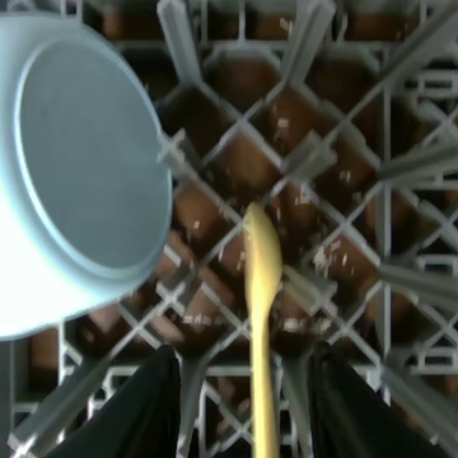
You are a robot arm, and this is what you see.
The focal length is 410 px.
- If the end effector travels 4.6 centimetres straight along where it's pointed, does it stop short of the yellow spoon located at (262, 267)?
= yes
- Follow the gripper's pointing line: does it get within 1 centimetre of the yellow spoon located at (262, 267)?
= no
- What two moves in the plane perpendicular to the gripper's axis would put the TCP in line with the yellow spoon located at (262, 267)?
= right 1.2 centimetres, then down 2.5 centimetres
